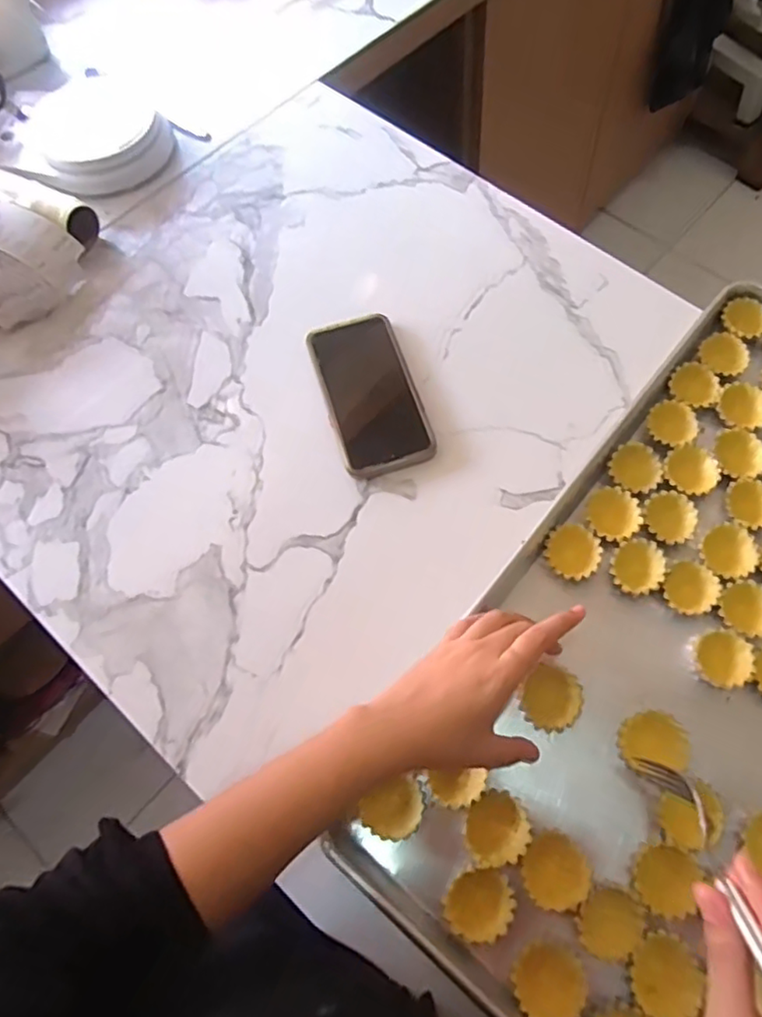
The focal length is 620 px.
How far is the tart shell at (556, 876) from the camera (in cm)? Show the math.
Opposite edges: (556, 831), (556, 912)
Actual span parallel to the image plane ≈ 5.4 cm
Span in the image = 912 − 831 = 81 px
Distance = focal length × actual span / span in the image = 620 × 5.4 / 81 = 41.3 cm
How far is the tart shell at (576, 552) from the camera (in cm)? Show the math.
Opposite edges: (542, 553), (602, 553)
Actual span parallel to the image plane ≈ 4.9 cm
Span in the image = 602 − 542 = 60 px
Distance = focal length × actual span / span in the image = 620 × 4.9 / 60 = 50.6 cm
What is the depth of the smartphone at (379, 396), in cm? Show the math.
Opposite edges: (344, 322), (395, 471)
Actual span parallel to the image plane ≈ 14.2 cm
Span in the image = √((395 − 344)² + (471 − 322)²) = 157 px
Distance = focal length × actual span / span in the image = 620 × 14.2 / 157 = 56.1 cm
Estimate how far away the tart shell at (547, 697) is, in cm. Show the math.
Opposite edges: (574, 675), (534, 728)
Actual span parallel to the image plane ≈ 4.9 cm
Span in the image = √((574 − 534)² + (728 − 675)²) = 66 px
Distance = focal length × actual span / span in the image = 620 × 4.9 / 66 = 46.0 cm
